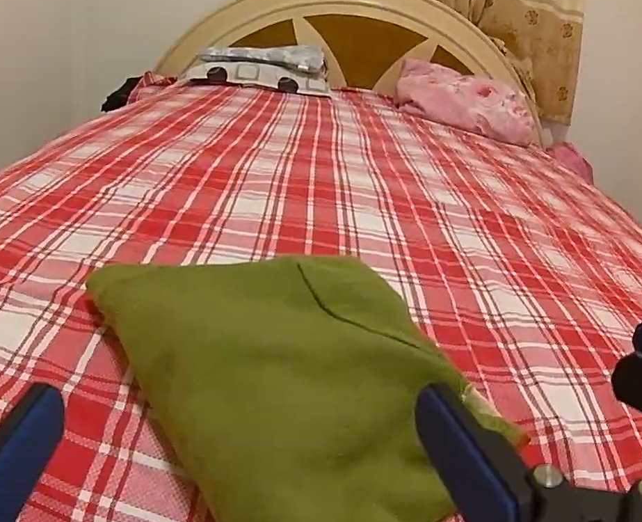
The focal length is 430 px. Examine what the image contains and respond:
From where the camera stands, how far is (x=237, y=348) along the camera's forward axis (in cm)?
24.3

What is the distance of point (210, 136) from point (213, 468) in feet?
2.457

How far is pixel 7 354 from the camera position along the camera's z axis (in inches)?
9.83

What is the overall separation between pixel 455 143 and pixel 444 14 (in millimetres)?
882

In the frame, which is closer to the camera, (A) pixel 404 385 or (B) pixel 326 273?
(A) pixel 404 385

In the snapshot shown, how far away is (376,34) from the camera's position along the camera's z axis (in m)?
1.681

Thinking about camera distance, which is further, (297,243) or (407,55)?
(407,55)

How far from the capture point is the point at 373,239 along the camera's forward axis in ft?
1.734

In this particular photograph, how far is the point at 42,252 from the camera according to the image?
0.370 metres

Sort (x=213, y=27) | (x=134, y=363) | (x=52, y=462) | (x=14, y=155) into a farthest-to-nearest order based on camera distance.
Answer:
(x=213, y=27), (x=14, y=155), (x=134, y=363), (x=52, y=462)

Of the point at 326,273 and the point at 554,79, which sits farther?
the point at 554,79

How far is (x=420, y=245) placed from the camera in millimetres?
540

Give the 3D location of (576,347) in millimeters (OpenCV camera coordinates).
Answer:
(276, 87, 383)

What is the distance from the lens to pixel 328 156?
807 mm

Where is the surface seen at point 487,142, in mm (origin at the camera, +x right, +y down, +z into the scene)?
(586, -397, 1340)

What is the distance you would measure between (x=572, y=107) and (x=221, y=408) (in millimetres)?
2296

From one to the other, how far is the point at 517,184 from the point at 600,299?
47.5 centimetres

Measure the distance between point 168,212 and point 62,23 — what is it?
1780 mm

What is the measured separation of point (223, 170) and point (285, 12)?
137.1 cm

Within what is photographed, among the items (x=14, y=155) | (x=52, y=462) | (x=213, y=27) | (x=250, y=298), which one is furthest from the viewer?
(x=213, y=27)

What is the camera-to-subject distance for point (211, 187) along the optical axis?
58.6 centimetres

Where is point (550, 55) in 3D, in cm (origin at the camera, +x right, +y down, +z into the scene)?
(118.8, -98.5, 170.2)

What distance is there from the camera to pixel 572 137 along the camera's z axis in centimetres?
189.7
